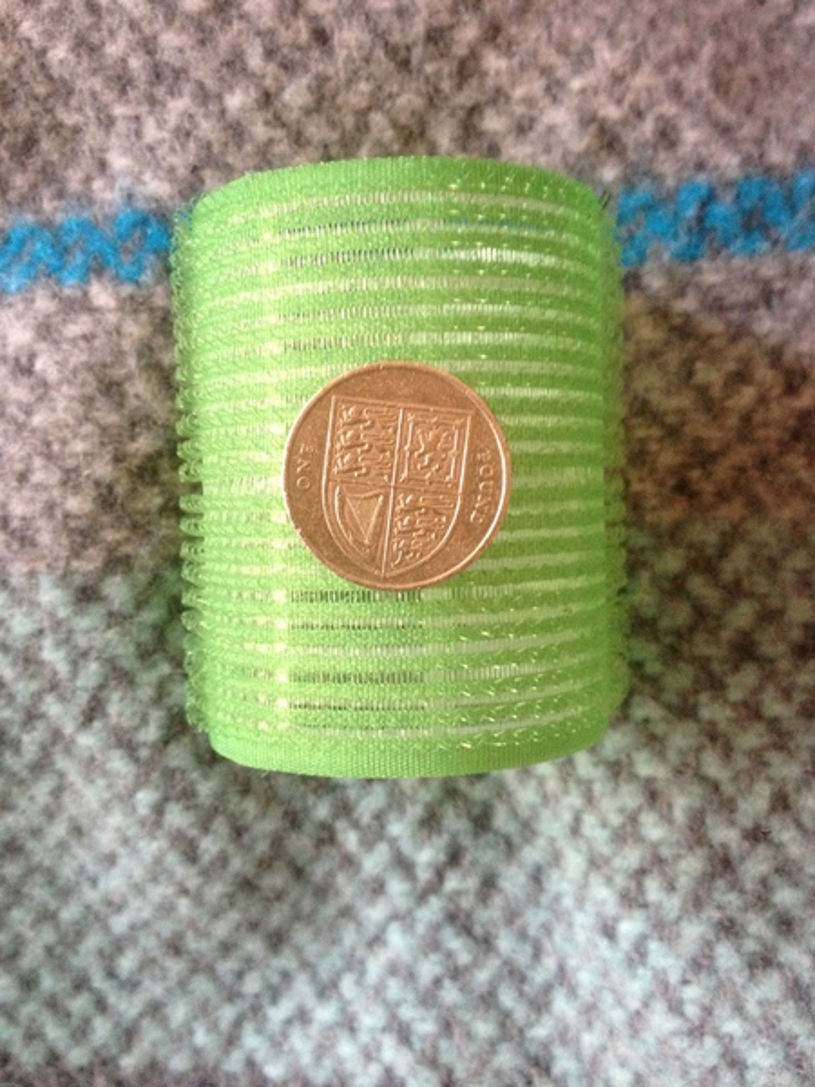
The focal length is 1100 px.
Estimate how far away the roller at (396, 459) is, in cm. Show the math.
Endpoints: (400, 157), (400, 777)
Physical size ≈ 7.7 cm
Size in the image = 777 − 157 = 620 px
Distance from the camera = focal length × physical size ÷ size in the image = 1100 × 7.7 ÷ 620 = 13.7 cm
